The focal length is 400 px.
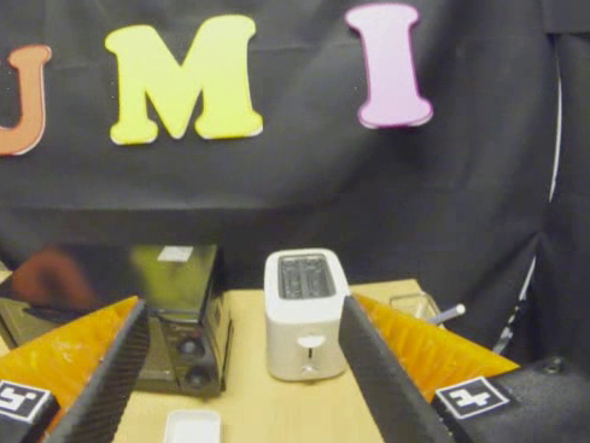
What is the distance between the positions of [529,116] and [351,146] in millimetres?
475

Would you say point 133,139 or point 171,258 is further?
point 133,139

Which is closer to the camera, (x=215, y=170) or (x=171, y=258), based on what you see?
(x=171, y=258)

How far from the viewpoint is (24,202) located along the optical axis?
0.83 m

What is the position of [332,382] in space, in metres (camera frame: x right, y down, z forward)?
(0.068, 0.292, 0.570)

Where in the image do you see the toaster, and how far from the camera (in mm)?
(303,314), 512 mm

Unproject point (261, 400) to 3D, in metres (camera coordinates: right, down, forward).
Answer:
(-0.038, 0.314, 0.537)

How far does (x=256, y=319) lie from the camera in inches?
28.91

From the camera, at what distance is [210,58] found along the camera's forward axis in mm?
753

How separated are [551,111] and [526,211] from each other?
0.30 metres

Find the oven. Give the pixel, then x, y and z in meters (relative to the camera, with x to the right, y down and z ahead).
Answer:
[186,309], at (-0.131, 0.130, 0.466)

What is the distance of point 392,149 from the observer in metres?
0.83

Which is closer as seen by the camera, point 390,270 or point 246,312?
point 246,312

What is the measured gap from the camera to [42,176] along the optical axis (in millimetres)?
809

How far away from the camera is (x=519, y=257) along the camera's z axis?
95.9 centimetres

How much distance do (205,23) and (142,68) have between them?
0.18 metres

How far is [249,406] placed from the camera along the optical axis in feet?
1.72

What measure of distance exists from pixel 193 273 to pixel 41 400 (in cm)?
49.3

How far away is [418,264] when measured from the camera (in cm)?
94.3
